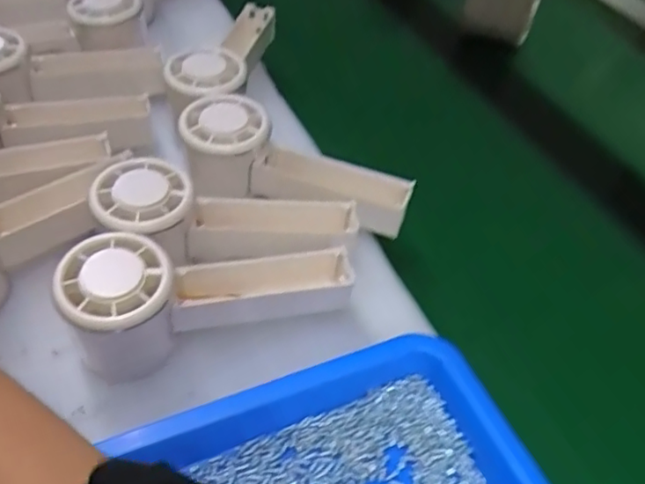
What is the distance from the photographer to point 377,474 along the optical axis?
0.956 ft

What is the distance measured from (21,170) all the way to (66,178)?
28 mm

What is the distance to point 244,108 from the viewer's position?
1.236ft

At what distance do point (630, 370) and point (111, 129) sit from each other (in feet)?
1.696

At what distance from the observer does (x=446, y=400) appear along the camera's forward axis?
0.313 metres

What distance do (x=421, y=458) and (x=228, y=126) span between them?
22.1 centimetres

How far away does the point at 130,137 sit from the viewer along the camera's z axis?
41.1 centimetres

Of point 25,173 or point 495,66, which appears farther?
point 495,66

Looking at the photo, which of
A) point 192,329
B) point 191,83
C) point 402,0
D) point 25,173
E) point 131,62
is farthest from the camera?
point 402,0

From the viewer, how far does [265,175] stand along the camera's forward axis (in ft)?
1.243

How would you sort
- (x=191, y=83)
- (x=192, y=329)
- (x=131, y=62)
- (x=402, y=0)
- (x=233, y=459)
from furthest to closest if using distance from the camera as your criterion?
(x=402, y=0) > (x=131, y=62) > (x=191, y=83) > (x=192, y=329) > (x=233, y=459)

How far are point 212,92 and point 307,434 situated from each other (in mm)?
223

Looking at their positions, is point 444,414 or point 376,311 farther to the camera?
point 376,311

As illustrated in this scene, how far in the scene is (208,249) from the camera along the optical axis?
0.346 metres

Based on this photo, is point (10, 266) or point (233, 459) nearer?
point (233, 459)

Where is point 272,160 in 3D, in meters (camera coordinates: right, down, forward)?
(-0.032, -0.052, 0.382)

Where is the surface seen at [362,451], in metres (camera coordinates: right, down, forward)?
(0.019, 0.103, 0.297)

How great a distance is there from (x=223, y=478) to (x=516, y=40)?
0.482m

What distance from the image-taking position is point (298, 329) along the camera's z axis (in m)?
0.345

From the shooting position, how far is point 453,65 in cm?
60.7

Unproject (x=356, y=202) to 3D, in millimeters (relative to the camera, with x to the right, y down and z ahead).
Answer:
(20, -24, 362)

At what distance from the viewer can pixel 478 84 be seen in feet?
1.971

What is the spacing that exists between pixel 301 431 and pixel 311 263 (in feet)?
0.300
